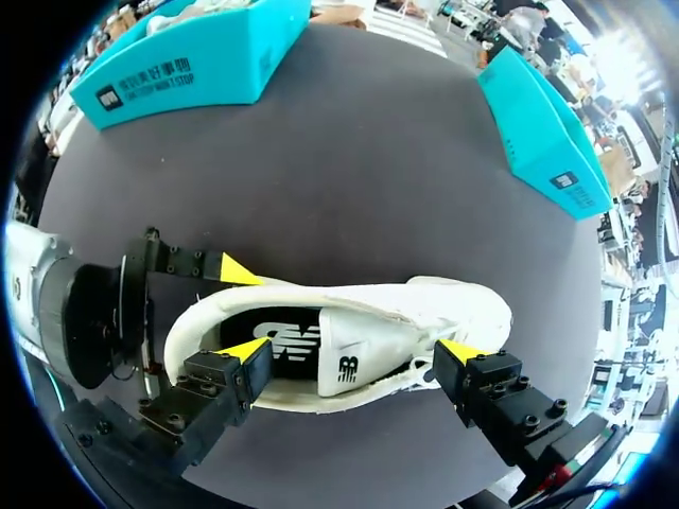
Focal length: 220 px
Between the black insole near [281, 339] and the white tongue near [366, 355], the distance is 6.9 centimetres.
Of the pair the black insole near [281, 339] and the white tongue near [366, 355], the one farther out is the black insole.
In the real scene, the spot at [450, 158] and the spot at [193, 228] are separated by 32.2 centimetres, point to point.
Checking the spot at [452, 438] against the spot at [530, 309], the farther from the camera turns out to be the spot at [530, 309].
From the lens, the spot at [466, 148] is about 27.5 centimetres away.
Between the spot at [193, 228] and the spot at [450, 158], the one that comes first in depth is the spot at [193, 228].
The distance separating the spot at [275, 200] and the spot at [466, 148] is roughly 27.8 centimetres.
